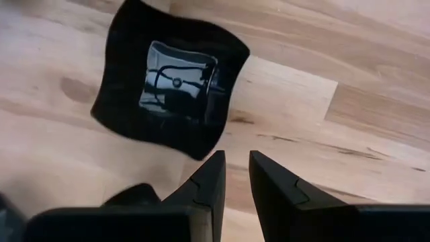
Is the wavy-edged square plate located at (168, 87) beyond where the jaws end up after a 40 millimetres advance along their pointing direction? yes
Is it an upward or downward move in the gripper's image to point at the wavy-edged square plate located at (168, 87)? up
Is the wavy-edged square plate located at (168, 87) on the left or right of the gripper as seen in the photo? left
